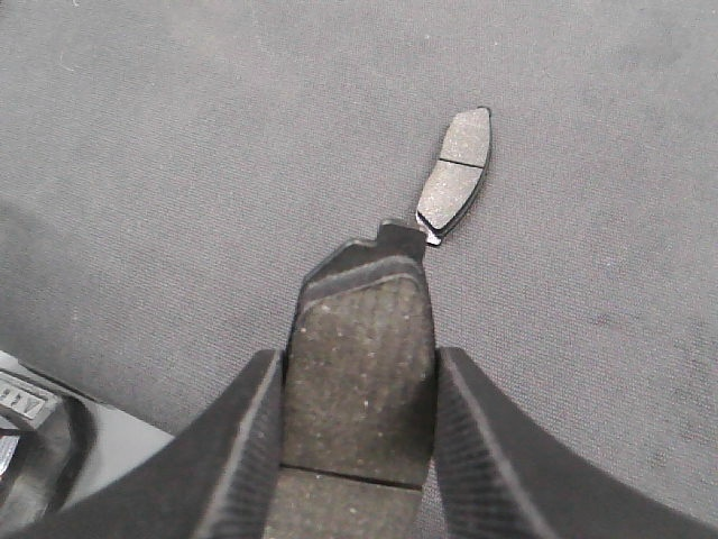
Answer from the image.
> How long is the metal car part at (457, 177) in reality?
4 inches.
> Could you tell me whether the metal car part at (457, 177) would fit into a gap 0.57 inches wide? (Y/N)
N.
